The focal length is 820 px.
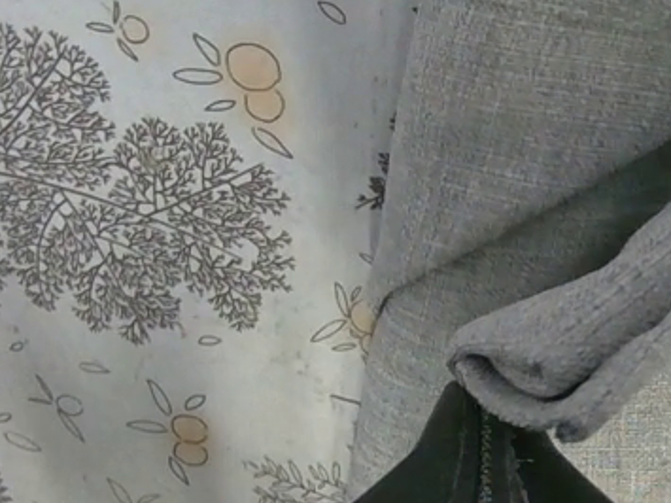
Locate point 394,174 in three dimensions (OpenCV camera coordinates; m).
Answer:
(0.013, -0.016, 0.170)

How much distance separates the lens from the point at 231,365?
8.10 inches

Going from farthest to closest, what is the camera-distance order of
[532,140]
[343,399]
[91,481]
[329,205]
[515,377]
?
[91,481]
[343,399]
[329,205]
[532,140]
[515,377]

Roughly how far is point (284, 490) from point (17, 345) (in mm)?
75

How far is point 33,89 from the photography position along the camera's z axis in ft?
0.616

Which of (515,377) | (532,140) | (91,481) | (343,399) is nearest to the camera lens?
(515,377)

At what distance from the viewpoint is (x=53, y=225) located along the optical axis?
0.201 metres

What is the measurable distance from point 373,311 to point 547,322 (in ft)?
0.204

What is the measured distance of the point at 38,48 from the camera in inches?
7.21

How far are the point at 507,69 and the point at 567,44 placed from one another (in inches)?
0.48

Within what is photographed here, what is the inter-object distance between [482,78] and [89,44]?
0.081 m

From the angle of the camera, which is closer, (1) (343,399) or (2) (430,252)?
(2) (430,252)

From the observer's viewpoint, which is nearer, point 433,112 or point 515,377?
point 515,377

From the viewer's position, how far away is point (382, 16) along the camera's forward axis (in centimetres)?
16.2

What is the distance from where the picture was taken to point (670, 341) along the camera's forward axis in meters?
0.129

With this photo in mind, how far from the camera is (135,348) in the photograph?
8.28 inches

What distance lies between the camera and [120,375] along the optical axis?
0.215 meters

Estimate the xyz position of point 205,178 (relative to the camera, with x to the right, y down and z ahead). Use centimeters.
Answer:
(-2.7, -1.5, 18.6)

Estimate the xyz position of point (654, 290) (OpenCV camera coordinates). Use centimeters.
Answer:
(5.3, 0.6, 13.0)

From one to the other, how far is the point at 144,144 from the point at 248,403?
67 millimetres

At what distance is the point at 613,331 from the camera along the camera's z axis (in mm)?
130

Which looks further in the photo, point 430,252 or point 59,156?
point 59,156

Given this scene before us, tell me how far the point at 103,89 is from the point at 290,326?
64mm
